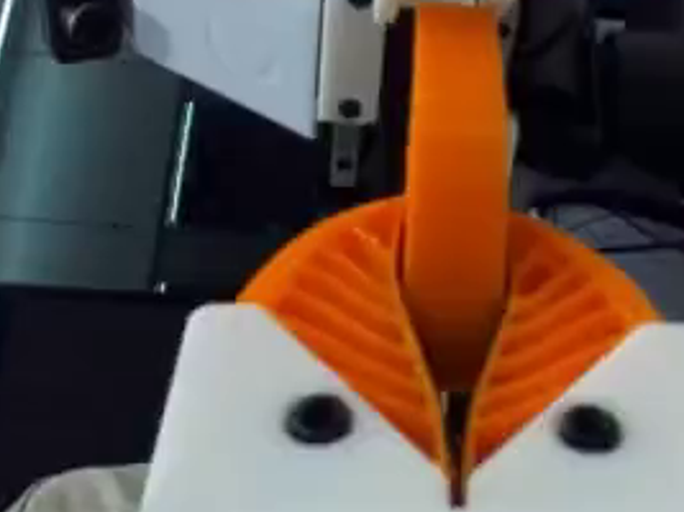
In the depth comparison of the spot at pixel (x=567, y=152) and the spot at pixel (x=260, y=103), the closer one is the spot at pixel (x=260, y=103).
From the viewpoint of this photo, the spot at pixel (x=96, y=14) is 35.0 centimeters away.
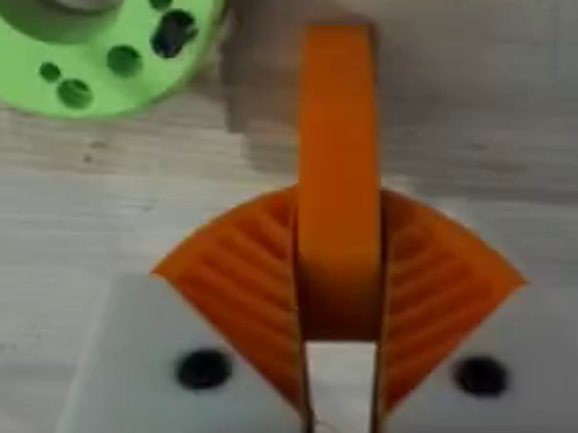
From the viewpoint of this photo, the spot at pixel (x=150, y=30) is 20.2 centimeters away.
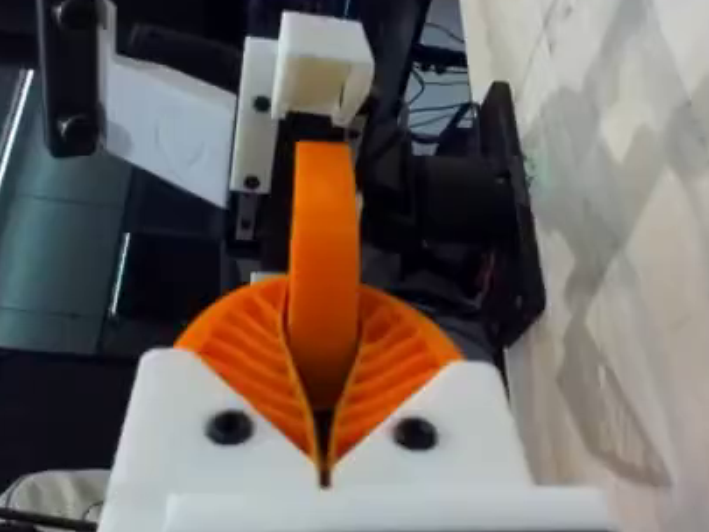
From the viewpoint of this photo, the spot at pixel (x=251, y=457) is 10.5 centimeters away.
